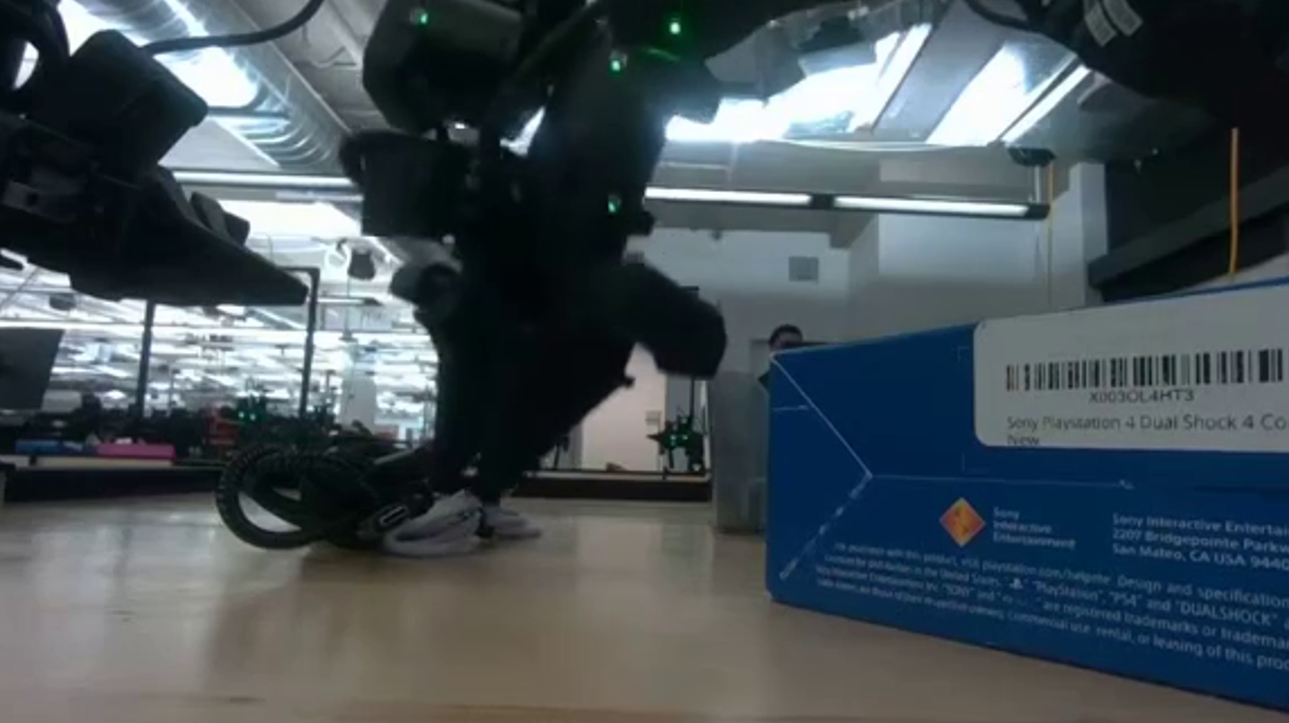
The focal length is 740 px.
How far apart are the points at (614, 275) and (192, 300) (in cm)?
22.9
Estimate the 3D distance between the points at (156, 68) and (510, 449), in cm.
24.6
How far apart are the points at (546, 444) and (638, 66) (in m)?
0.17
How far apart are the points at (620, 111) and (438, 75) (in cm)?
8.2
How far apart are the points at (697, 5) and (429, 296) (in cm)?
19.3
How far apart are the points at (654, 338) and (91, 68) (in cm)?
29.1
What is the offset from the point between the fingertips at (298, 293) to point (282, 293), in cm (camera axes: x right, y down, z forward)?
-0.4, 0.1, -0.6
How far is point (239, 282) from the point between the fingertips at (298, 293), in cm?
2.5
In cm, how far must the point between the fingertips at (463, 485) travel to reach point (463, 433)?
2.7
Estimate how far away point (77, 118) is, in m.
0.33
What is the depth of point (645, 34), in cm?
34.6
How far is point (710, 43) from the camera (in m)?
0.37
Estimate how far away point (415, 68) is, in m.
0.32
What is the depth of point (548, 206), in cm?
29.4
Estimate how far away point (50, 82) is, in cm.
32.5
